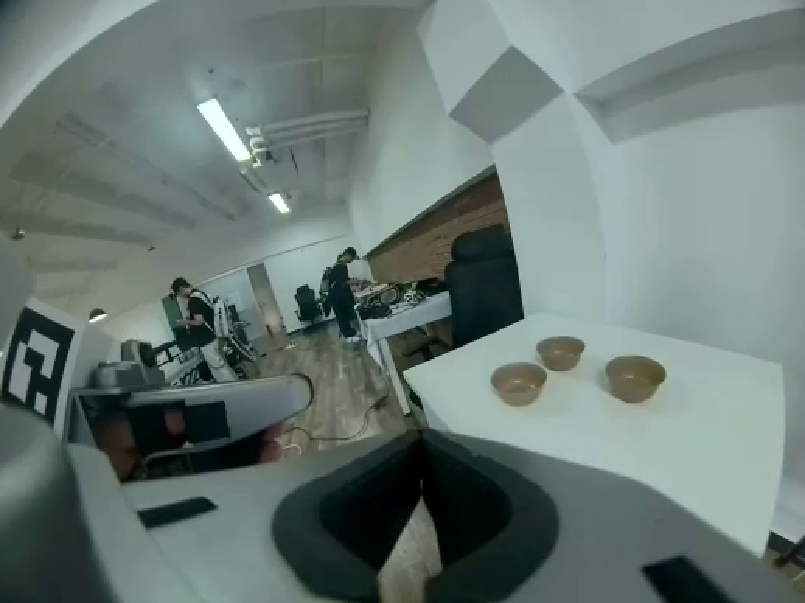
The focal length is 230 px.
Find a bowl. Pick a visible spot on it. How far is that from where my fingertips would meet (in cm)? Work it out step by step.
Where the fingertips would meet: at (407, 428), depth ≈ 10.7 cm
Bowl: at (518, 384), depth ≈ 47.0 cm
Ahead = object depth - fingertip depth = 47.0 - 10.7 = 36.3 cm
Right of the fingertips ≈ 21.3 cm
Down from the fingertips ≈ 8.9 cm
Distance = √(ahead² + right² + down²) = √(36.3² + 21.3² + 8.9²) = 43.0 cm
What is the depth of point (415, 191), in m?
1.745
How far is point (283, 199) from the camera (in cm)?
374.1
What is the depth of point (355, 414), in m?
1.841
